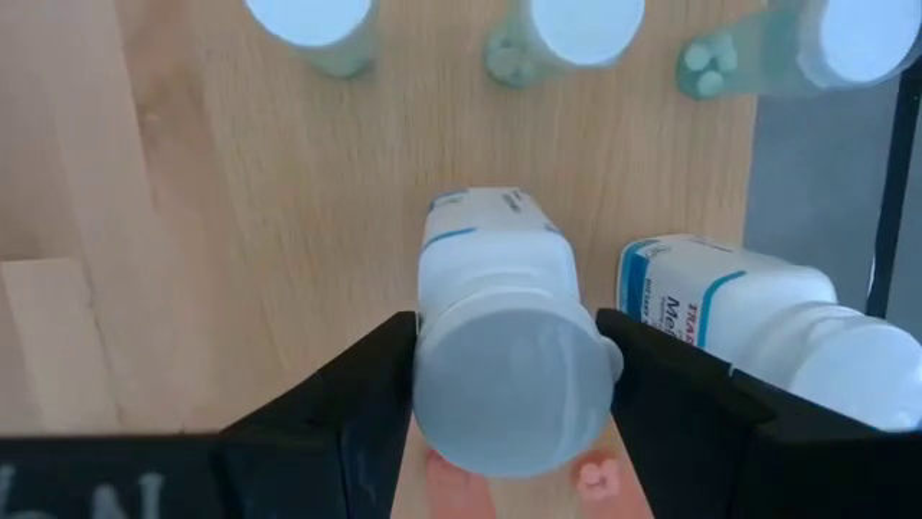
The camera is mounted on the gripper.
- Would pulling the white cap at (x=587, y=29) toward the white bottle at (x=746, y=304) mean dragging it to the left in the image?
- no
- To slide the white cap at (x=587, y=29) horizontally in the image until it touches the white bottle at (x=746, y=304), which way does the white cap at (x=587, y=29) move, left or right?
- right
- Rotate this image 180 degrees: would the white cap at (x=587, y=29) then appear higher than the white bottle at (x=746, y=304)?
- no
